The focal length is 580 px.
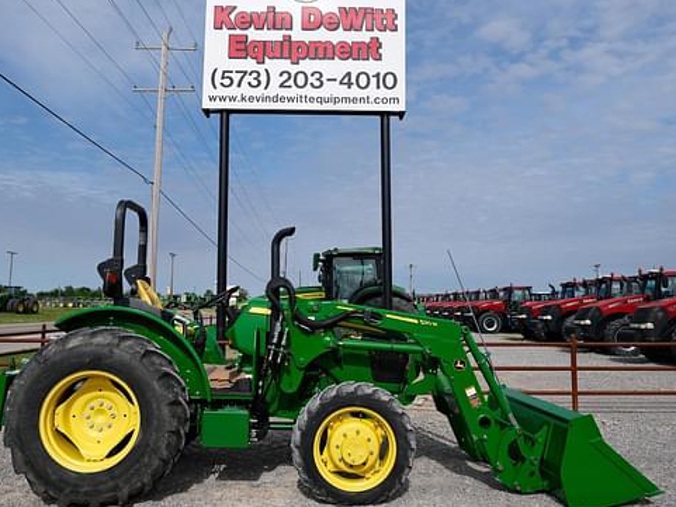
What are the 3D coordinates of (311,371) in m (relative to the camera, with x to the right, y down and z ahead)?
(-0.21, 0.92, 4.54)

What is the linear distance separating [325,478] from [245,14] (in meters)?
4.96

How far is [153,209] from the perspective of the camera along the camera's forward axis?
1685 centimetres

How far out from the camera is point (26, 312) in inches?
1472

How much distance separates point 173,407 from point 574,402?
4.88m

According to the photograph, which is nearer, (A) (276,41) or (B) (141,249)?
(B) (141,249)

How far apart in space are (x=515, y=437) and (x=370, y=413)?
1042 mm

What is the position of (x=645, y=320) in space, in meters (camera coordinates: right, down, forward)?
(6.66, 1.46, 12.87)

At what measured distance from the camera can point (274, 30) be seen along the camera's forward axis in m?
6.44

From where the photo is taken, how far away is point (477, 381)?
171 inches

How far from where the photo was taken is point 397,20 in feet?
21.5

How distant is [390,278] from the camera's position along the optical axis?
6345mm

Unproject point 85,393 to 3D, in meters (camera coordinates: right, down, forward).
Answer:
(-1.76, 0.98, 4.01)

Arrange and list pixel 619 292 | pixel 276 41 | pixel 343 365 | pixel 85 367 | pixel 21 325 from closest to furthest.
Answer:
pixel 85 367
pixel 343 365
pixel 276 41
pixel 619 292
pixel 21 325

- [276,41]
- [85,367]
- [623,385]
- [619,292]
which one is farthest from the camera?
[619,292]

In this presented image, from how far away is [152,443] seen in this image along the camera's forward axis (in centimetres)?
381

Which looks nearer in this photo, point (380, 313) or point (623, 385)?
point (380, 313)

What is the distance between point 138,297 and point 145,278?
261 millimetres

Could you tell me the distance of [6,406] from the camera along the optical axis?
3861 mm

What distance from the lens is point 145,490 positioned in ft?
12.5

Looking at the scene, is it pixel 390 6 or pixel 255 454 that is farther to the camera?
pixel 390 6

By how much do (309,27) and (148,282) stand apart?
338 cm

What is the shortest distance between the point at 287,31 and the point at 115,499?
16.2 feet
